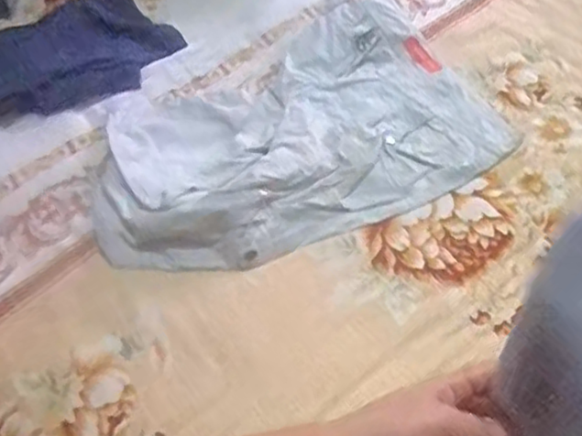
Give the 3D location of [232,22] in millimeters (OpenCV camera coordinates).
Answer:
(-88, -293, 1017)

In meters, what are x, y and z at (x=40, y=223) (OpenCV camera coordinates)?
(-0.276, 0.006, 0.756)

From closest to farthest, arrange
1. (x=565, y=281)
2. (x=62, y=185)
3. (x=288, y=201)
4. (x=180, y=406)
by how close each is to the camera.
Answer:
1. (x=565, y=281)
2. (x=180, y=406)
3. (x=288, y=201)
4. (x=62, y=185)

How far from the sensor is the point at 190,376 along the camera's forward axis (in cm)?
60.6

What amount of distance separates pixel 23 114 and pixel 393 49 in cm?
47.9

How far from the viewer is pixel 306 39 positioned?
896mm

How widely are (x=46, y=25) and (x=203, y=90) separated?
0.232m

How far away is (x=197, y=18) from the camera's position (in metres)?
1.016

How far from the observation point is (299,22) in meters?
0.955

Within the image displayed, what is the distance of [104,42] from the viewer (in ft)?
2.904

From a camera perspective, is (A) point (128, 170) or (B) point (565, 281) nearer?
(B) point (565, 281)

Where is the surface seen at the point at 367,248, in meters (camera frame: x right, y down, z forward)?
(0.080, 0.032, 0.706)

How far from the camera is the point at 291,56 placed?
2.898 ft

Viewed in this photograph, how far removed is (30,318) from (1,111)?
1.007 feet

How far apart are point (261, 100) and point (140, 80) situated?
6.95 inches

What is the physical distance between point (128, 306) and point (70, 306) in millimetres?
60

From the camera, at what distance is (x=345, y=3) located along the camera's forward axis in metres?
0.923

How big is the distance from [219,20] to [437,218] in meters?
0.495

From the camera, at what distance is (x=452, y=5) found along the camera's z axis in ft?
3.196

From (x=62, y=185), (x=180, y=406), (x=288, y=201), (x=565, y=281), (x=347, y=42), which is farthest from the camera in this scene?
(x=347, y=42)

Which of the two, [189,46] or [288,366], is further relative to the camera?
[189,46]

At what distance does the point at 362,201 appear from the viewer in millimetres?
743
